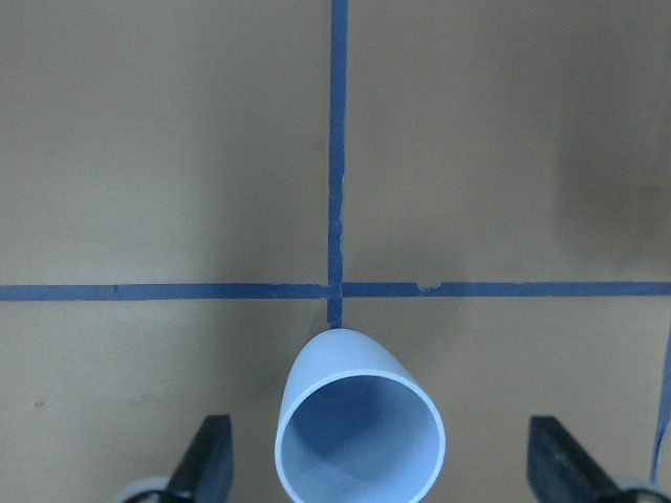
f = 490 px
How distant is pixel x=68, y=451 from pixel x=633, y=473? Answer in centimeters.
40.1cm
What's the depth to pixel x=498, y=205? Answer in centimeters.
32.1cm
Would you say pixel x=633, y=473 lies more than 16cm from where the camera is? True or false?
True
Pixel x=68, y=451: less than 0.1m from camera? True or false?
False
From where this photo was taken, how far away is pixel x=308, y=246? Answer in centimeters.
31.4cm
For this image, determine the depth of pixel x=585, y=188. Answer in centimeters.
32.4cm
